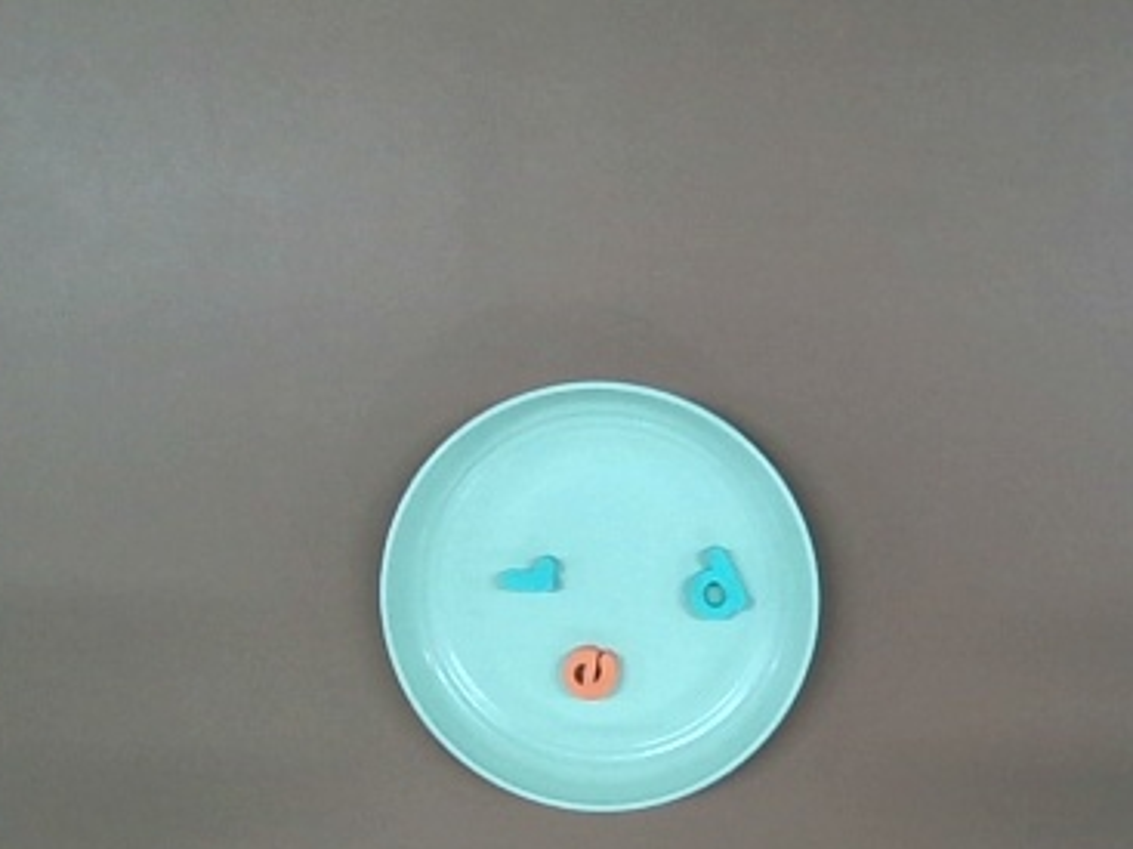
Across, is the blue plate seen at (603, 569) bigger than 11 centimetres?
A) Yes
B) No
A
